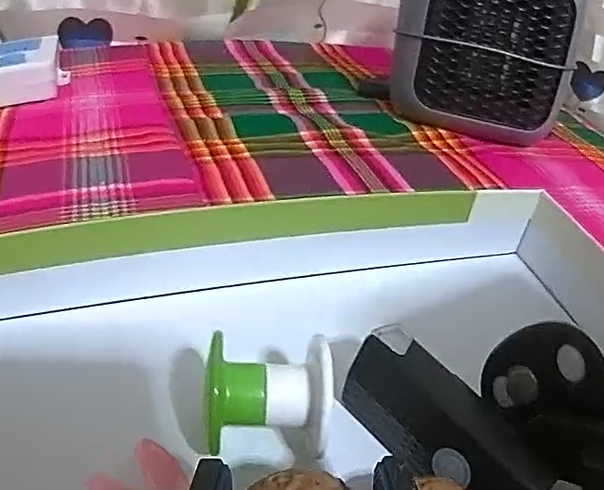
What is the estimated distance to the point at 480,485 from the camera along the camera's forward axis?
13.3 centimetres

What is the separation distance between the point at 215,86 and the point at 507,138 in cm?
20.4

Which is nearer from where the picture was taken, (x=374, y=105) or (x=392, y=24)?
(x=374, y=105)

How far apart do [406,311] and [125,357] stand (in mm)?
104

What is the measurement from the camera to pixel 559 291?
230mm

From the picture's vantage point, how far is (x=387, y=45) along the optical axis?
0.529m

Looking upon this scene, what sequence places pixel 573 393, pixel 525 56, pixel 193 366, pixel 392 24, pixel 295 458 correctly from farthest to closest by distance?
pixel 392 24, pixel 525 56, pixel 193 366, pixel 295 458, pixel 573 393

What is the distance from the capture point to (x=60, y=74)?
14.90 inches

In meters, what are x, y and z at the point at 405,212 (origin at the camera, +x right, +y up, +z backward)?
(0.039, 0.013, -0.217)

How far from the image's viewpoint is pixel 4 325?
179 millimetres

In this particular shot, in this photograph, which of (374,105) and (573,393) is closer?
(573,393)

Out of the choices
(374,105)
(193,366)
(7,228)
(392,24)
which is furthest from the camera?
(392,24)

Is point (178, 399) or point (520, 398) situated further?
point (178, 399)

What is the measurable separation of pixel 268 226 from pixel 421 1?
213 mm

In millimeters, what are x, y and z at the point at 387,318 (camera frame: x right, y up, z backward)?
(32, -27, -208)

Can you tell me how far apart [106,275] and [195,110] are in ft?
0.615

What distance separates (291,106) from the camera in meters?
0.373

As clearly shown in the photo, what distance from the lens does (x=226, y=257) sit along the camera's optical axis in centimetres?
20.0

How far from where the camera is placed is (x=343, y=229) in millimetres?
212

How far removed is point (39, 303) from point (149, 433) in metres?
0.064

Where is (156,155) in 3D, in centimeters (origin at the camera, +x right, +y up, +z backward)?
(-7.7, 4.9, -29.4)

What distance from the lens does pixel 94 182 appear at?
0.265m

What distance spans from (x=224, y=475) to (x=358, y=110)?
0.313 m
